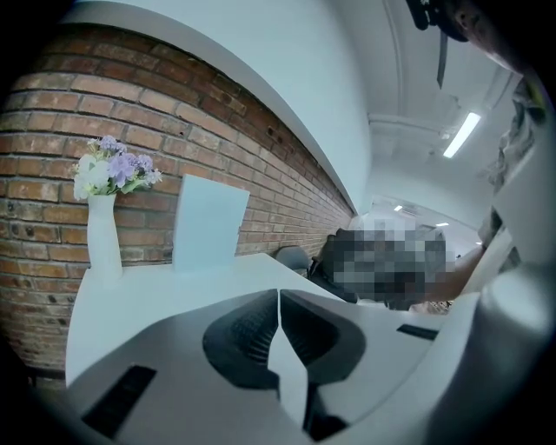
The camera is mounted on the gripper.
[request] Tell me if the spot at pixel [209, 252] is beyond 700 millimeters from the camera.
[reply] No
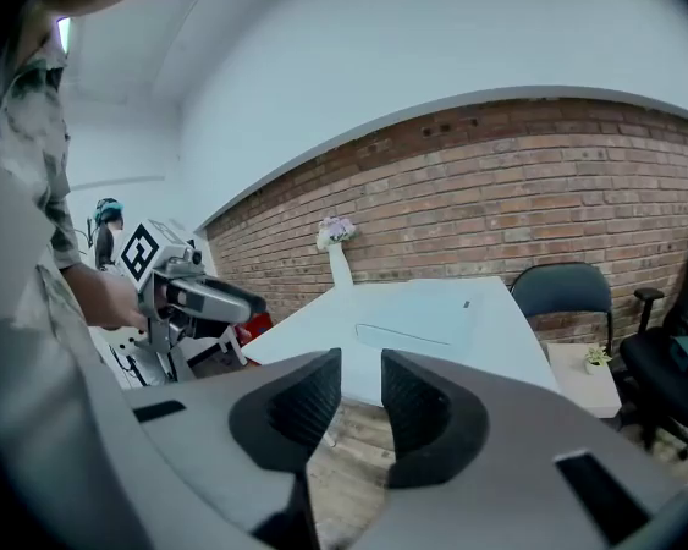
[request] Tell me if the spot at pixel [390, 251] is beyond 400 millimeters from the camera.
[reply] Yes
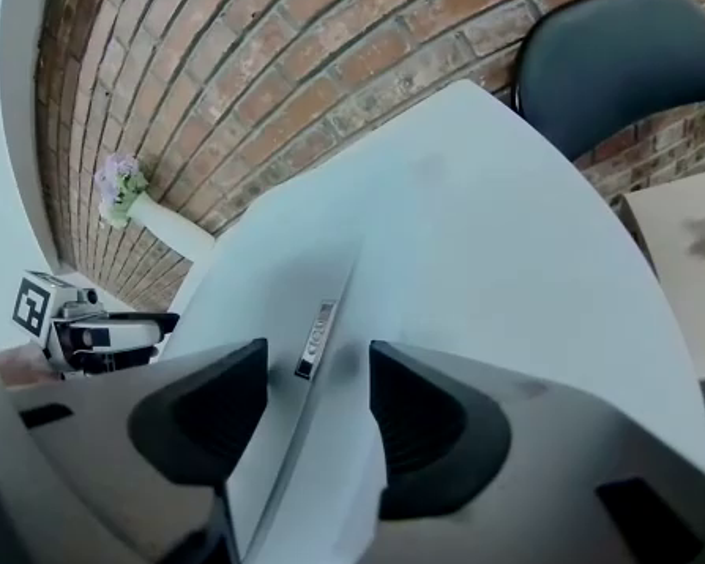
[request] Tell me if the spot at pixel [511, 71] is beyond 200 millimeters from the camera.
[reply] Yes
